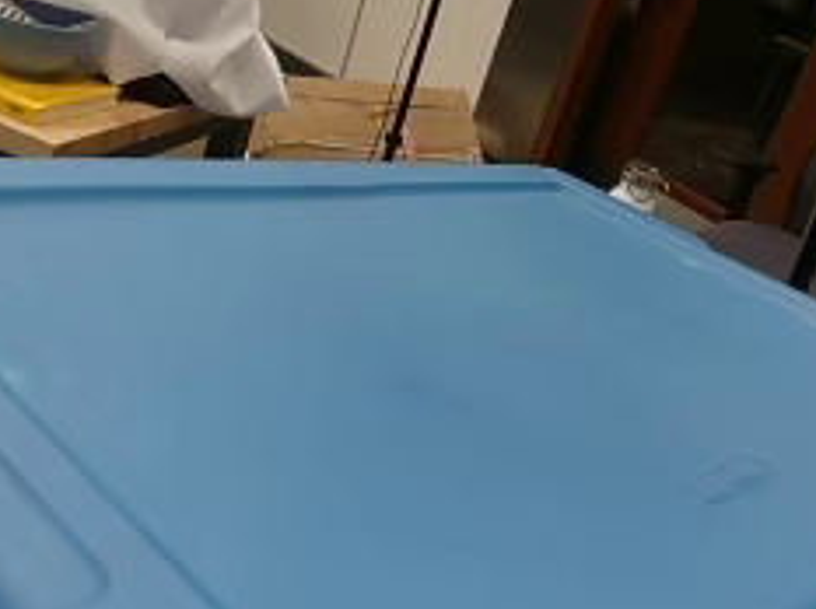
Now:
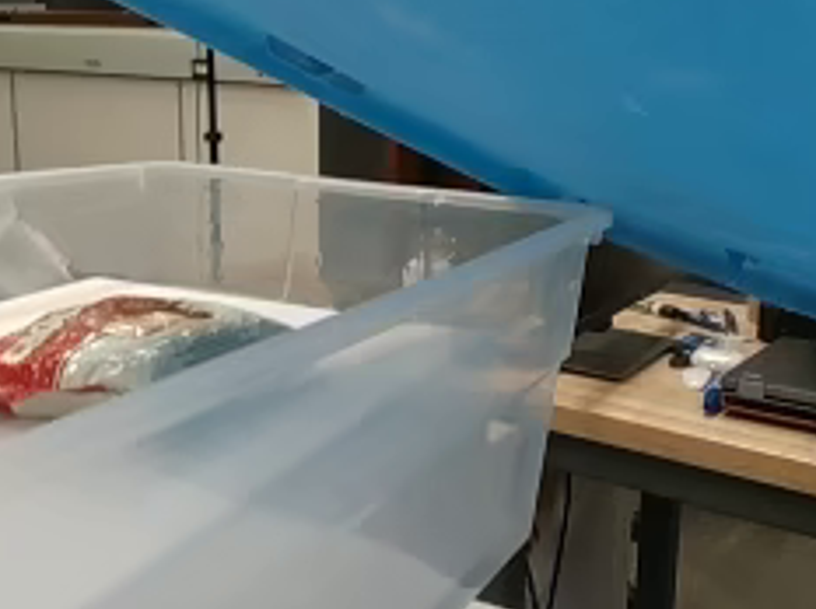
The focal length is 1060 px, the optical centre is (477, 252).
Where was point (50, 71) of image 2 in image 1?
out of view
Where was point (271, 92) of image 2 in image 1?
out of view
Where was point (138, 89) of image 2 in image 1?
out of view
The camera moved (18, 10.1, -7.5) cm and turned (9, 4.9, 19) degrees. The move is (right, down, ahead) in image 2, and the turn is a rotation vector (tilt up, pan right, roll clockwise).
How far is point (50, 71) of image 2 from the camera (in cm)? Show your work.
Match in image 1: out of view, so can't triangulate
Estimated depth ≈ 436.1 cm
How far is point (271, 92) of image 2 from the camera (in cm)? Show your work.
Match in image 1: out of view, so can't triangulate
Estimated depth ≈ 394.6 cm
